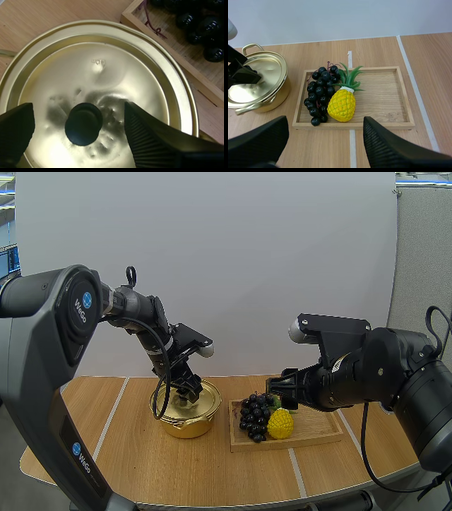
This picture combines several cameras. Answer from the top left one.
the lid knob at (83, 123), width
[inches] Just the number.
1.0

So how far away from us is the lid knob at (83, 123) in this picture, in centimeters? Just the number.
10.8

